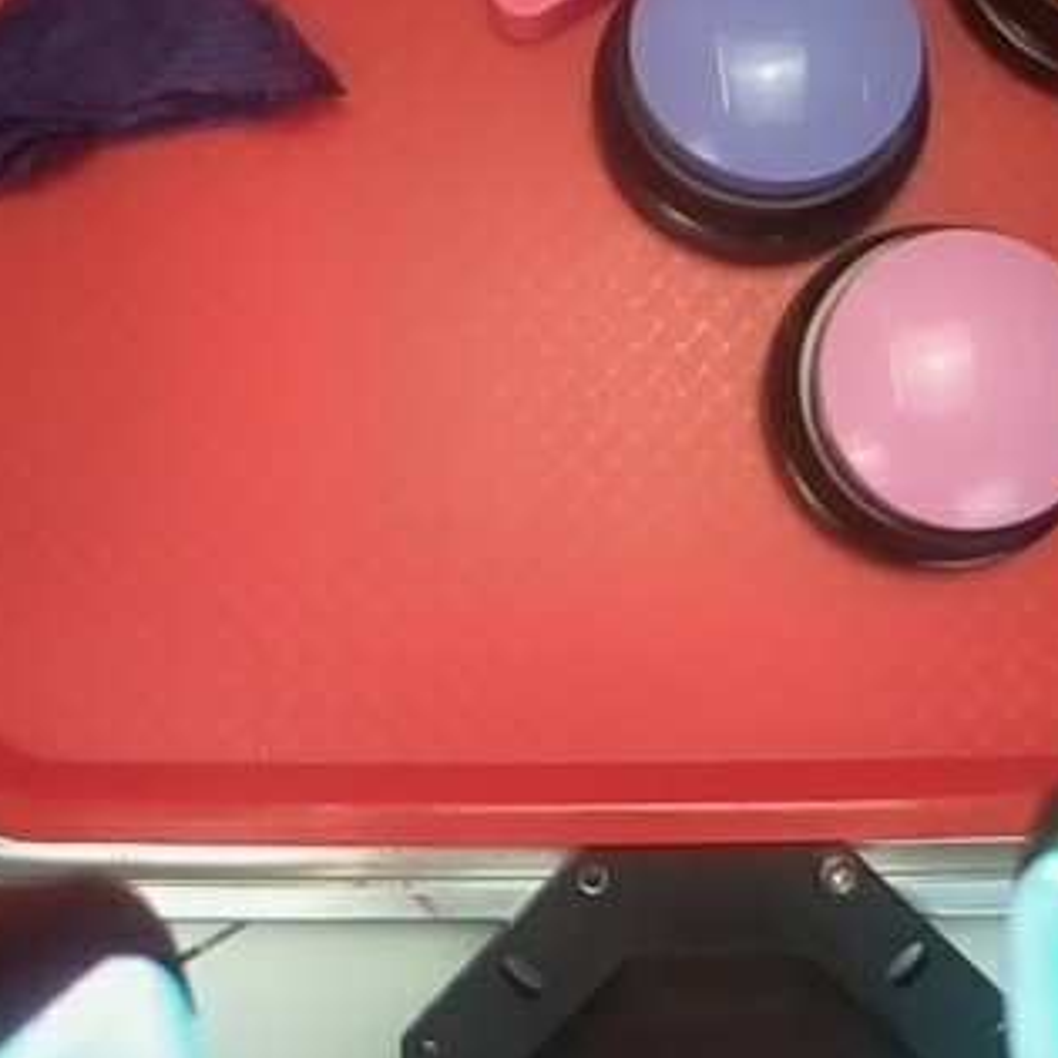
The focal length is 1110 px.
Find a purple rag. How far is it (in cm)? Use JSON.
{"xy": [89, 45], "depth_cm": 27.7}
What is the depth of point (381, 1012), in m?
0.278
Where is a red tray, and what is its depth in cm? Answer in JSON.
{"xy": [340, 599], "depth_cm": 28.4}
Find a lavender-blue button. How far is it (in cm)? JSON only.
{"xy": [774, 55], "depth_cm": 26.0}
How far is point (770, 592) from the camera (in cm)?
28.7
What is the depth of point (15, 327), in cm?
28.4
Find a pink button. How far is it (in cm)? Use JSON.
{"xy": [958, 384], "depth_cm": 25.5}
